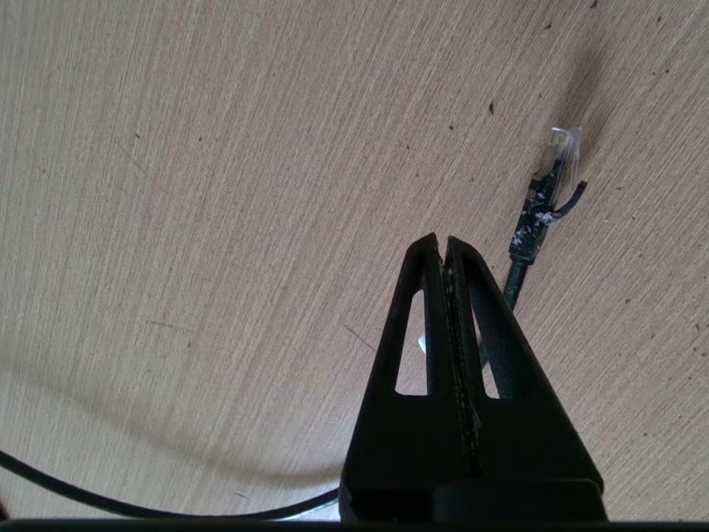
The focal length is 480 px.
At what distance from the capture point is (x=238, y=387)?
0.759 ft

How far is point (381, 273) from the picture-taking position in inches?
7.32

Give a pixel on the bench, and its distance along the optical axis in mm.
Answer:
[148, 222], 215 mm

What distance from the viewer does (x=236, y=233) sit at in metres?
0.203

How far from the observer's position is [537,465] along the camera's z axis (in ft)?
0.225

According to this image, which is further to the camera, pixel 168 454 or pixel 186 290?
pixel 168 454

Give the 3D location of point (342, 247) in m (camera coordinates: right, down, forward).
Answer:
(-0.004, -0.007, 0.188)

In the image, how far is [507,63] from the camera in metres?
0.147

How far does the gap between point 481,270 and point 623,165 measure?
72mm

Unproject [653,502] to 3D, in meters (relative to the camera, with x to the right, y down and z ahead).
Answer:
(0.123, 0.097, 0.184)

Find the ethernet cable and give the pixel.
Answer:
[536, 218]

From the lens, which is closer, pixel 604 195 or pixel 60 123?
pixel 604 195

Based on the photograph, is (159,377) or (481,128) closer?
(481,128)

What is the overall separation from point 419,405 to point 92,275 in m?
0.206

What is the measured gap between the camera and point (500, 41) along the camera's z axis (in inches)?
5.72

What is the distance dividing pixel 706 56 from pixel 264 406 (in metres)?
0.217

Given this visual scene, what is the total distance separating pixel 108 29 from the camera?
19.0 cm

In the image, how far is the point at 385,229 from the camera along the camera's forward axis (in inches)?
7.07

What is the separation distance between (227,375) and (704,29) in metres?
0.223
